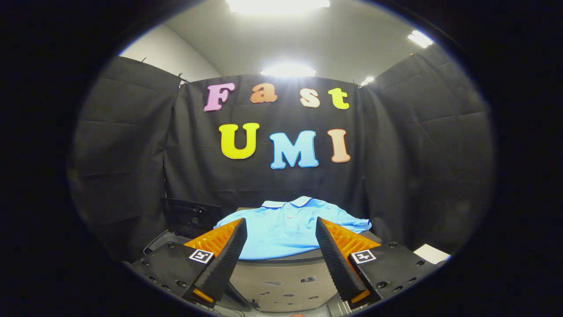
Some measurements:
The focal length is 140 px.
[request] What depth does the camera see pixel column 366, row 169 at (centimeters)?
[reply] 102.6 centimeters
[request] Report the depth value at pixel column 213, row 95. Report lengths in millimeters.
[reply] 1039 millimeters
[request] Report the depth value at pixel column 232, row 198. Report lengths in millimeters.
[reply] 1012 millimeters
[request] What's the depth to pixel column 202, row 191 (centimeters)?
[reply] 96.5 centimeters
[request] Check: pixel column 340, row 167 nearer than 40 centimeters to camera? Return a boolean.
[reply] false
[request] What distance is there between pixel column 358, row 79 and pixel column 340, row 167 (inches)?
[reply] 100.5 inches
